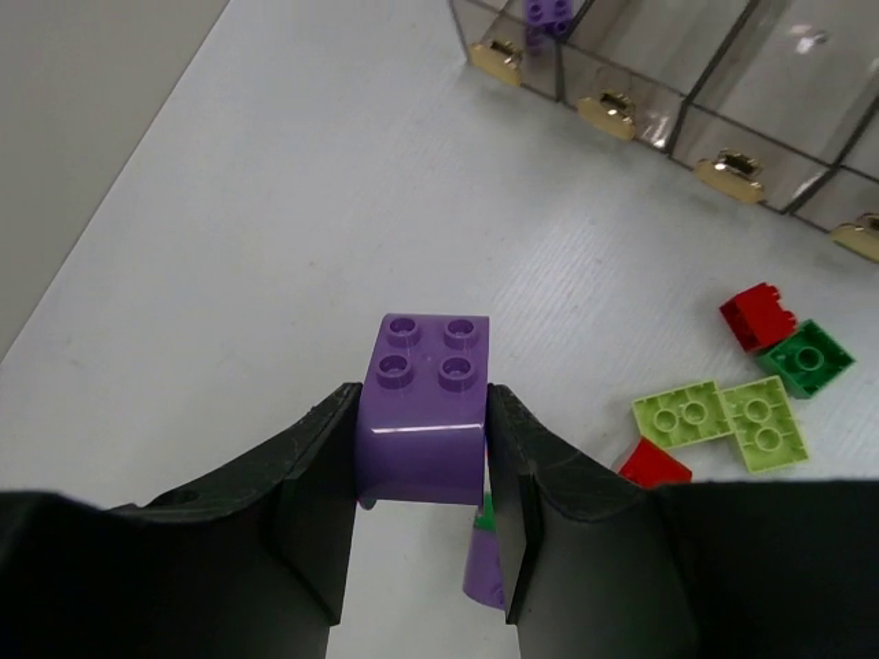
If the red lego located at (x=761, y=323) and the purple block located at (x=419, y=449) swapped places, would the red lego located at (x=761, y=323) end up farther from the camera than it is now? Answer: no
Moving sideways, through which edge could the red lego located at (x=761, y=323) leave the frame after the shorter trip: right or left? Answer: right
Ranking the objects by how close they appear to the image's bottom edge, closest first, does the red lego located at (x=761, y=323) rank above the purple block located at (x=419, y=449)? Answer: no
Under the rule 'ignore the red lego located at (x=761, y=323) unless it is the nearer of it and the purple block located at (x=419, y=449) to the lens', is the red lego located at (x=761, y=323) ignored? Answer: yes
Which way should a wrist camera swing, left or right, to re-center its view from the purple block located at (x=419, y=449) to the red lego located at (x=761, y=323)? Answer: right
